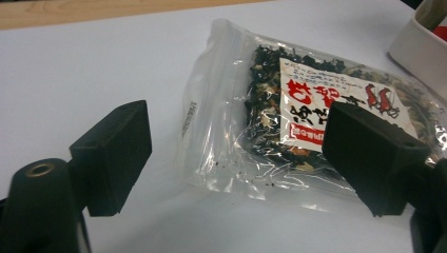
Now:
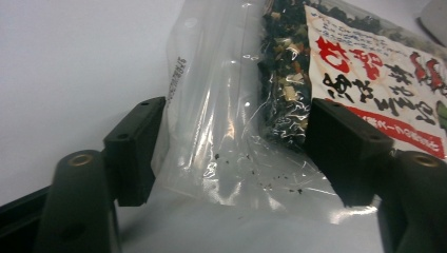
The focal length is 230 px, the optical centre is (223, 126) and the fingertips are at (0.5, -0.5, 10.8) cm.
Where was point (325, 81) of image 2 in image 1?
[291, 111]
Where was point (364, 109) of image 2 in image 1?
[320, 128]
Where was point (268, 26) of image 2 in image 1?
[252, 75]
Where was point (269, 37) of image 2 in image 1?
[253, 83]
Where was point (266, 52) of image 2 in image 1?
[250, 93]
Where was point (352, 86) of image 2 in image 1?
[312, 114]
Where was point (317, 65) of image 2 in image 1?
[286, 101]
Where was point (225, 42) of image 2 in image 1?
[221, 89]
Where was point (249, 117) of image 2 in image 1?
[236, 138]
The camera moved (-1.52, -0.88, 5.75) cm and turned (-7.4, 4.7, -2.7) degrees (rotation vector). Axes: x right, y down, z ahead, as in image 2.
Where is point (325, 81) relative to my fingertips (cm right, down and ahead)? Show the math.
Same point in image 1: (291, 111)
Lens distortion: small
Corrected for the turn = (291, 111) rotated by (7.4, -4.7, 2.7) degrees = (273, 84)
Shift in x = 273 - 325 = -52 px
Pixels from centre = 273 - 223 = 50 px
Depth = (focal length * move right - pixels from centre * move ahead) / shift = (230 * (-1.52) - 50 * 5.75) / (-52) = (-349.6 - 287.5) / (-52) = -637.1 / (-52) = 12.3 cm
Right of the camera = (x - centre x) * depth / focal length = (325 - 223) * 12.3 / 230 = 5.5 cm
Down from the camera = (y - centre y) * depth / focal length = (81 - 126) * 12.3 / 230 = -2.4 cm
From the fingertips = (right, down, depth) - fingertips = (5.5, -2.4, 12.3) - (0.5, -0.5, 10.8) = (5.0, -1.9, 1.5) cm
Between the fingers? no
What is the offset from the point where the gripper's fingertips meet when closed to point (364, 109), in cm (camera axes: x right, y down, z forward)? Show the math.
Same point in image 1: (320, 128)
Lens distortion: small
Corrected for the turn = (320, 128) rotated by (7.4, -4.7, 2.7) degrees = (299, 103)
Shift in x = 299 - 364 = -65 px
Pixels from centre = 299 - 223 = 76 px
Depth = (focal length * move right - pixels from centre * move ahead) / shift = (230 * (-1.52) - 76 * 5.75) / (-65) = (-349.6 - 437) / (-65) = -786.6 / (-65) = 12.1 cm
Right of the camera = (x - centre x) * depth / focal length = (364 - 223) * 12.1 / 230 = 7.4 cm
Down from the camera = (y - centre y) * depth / focal length = (109 - 126) * 12.1 / 230 = -0.9 cm
From the fingertips = (right, down, depth) - fingertips = (7.4, -0.9, 12.1) - (0.5, -0.5, 10.8) = (6.9, -0.4, 1.3) cm
Between the fingers? no
